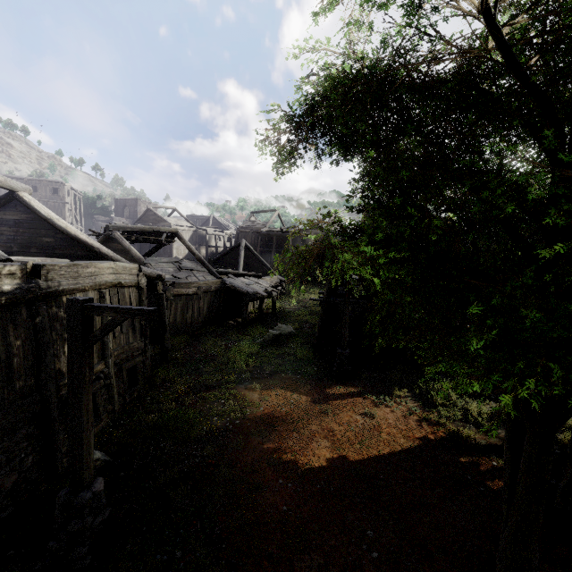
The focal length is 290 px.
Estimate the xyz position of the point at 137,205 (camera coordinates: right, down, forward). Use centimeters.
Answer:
(-3054, -1660, 5869)

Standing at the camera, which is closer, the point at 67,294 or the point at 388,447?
the point at 67,294

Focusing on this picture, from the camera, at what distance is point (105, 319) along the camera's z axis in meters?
8.84

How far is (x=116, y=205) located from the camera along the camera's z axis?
5991 cm

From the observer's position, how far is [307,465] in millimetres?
7887

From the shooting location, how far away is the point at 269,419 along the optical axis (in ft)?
32.3

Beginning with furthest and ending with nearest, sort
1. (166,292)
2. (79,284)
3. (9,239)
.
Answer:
(166,292), (9,239), (79,284)

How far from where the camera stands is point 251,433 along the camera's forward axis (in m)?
8.96

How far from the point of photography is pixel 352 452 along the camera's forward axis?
8531mm

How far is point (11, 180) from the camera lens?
10359 mm

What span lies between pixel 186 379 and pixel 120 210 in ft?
196

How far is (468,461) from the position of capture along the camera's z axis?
8297 mm

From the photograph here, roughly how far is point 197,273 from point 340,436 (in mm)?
13987

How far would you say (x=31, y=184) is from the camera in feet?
130

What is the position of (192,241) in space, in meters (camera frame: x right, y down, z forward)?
(-15.25, -7.22, 46.69)

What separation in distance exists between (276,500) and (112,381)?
20.3 ft

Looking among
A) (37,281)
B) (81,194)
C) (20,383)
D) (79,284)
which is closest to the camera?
(20,383)

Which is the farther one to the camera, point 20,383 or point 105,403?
point 105,403

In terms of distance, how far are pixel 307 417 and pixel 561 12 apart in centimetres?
1047

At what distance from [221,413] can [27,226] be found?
1005 centimetres

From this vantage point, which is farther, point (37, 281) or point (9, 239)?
point (9, 239)

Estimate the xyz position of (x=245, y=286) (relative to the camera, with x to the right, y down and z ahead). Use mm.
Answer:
(-2928, 32, 20594)

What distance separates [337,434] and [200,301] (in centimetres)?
1260
